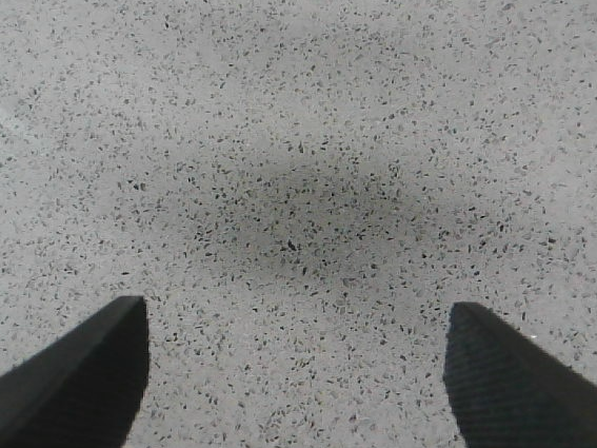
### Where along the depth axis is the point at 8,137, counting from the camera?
276 mm.

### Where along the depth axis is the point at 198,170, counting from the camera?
263 mm.

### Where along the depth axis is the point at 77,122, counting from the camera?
275 mm.

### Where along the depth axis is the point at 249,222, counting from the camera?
254 mm.

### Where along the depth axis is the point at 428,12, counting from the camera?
270 mm.

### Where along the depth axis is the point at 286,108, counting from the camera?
266 mm.

